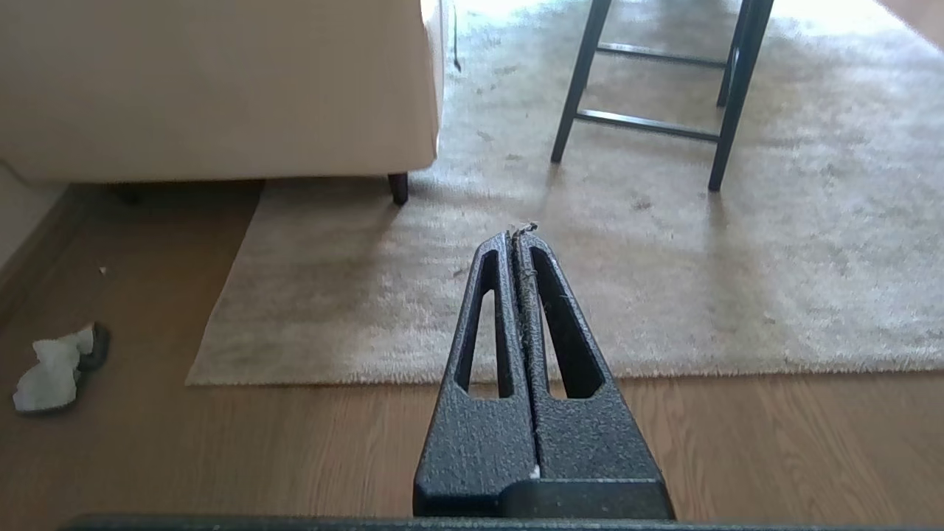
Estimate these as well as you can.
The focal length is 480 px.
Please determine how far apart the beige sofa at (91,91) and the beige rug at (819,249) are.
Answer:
around 138.4 cm
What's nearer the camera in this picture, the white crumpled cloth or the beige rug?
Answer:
the white crumpled cloth
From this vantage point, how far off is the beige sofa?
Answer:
around 79.4 cm
